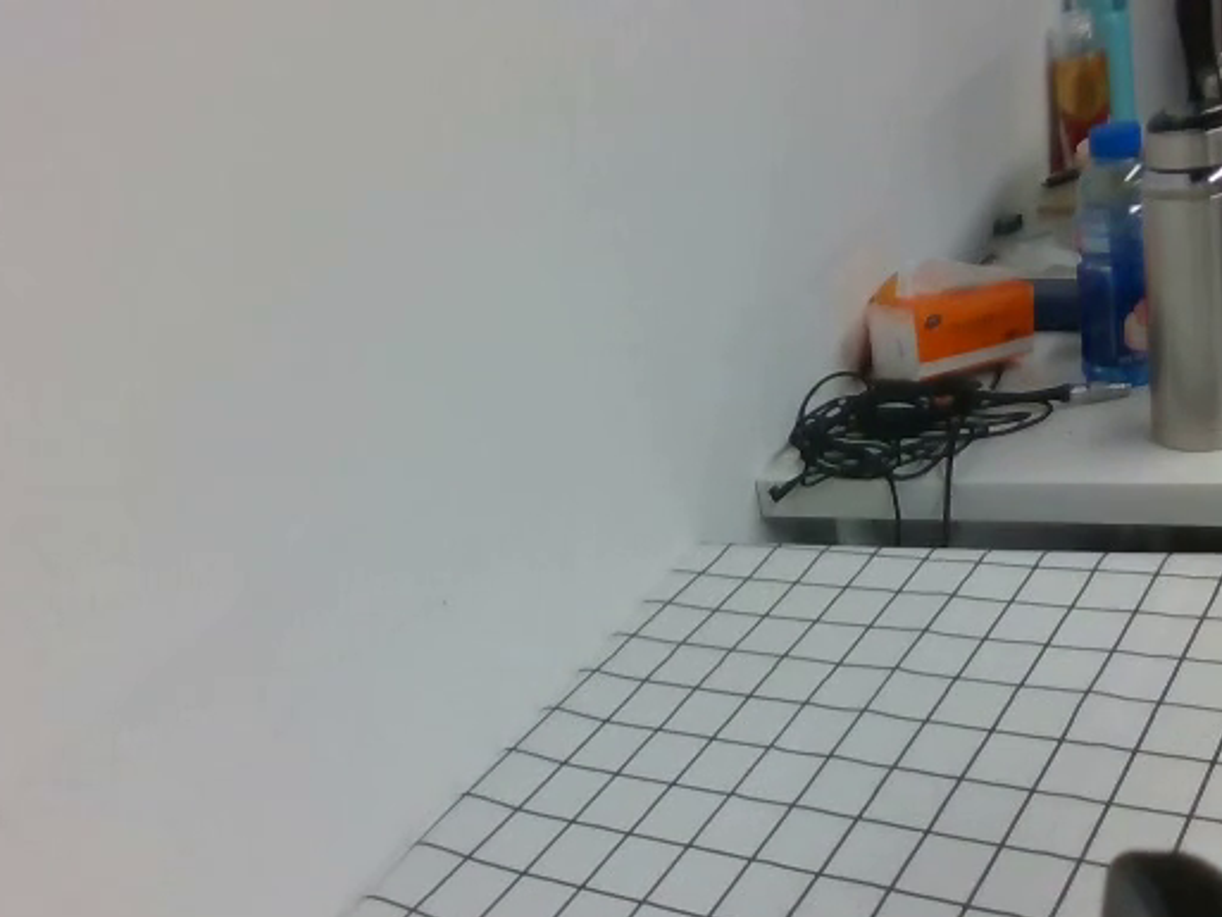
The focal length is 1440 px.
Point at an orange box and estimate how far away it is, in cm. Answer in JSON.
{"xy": [968, 327], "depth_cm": 117.3}
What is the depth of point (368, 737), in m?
0.780
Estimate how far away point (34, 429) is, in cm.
58.1
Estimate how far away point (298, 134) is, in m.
0.682
